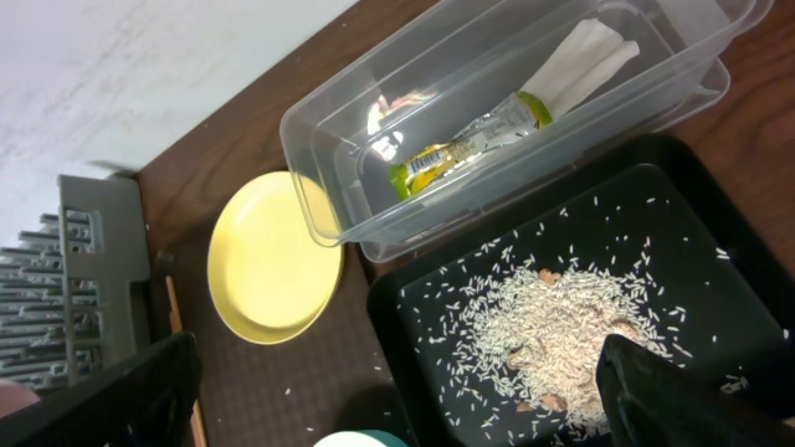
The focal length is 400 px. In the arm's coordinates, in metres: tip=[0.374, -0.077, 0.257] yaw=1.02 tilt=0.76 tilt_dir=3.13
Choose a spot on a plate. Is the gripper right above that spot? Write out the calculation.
Plate: pixel (275, 272)
Spot straight below the gripper: (537, 325)
Gap right in the image ~ -0.274 m
Gap up in the image ~ 0.050 m
Image right, in the arm's axes = (cos(yaw), sin(yaw)) = (cos(1.02), sin(1.02)) = (0.523, 0.852)
Image up, in the arm's axes = (-sin(yaw), cos(yaw)) = (-0.852, 0.523)
Move = gap right * image right + gap up * image up = -0.274 * (0.523, 0.852) + 0.050 * (-0.852, 0.523) = (-0.186, -0.207) m
Target = tip + move = (0.374, -0.077) + (-0.186, -0.207) = (0.188, -0.284) m
Distance to move = sqrt((-0.186)**2 + (-0.207)**2) = 0.278 m
Lined up (within 0.02 m)? 0.278 >= 0.02, so no
